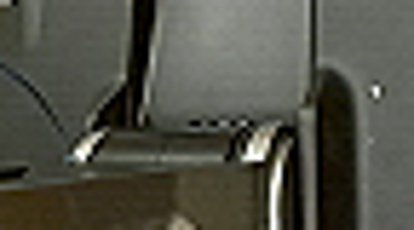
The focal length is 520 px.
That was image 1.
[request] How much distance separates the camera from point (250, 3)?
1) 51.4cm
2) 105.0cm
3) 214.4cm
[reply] 1
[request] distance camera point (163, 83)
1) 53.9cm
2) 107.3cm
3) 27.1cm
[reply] 1
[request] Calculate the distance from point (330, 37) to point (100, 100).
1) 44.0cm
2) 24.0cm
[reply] 2
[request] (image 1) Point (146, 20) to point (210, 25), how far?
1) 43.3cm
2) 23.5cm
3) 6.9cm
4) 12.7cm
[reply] 3
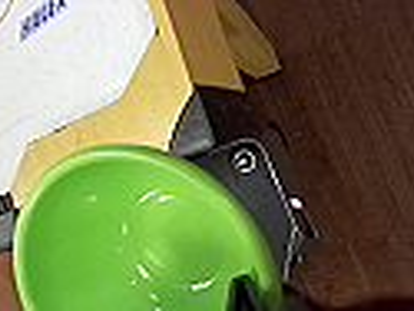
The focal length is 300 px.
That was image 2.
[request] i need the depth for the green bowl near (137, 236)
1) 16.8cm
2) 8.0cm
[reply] 1
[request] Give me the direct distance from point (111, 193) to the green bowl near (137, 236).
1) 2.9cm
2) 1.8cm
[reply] 1
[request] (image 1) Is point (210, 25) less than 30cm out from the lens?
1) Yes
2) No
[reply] 2
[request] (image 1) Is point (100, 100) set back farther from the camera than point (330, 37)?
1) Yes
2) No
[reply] 1
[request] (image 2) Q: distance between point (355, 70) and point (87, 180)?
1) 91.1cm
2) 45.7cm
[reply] 1
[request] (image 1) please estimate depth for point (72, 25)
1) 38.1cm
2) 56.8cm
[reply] 2
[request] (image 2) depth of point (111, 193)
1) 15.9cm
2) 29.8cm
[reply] 1
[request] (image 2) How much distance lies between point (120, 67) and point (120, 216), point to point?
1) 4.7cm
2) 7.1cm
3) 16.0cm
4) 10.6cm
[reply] 3
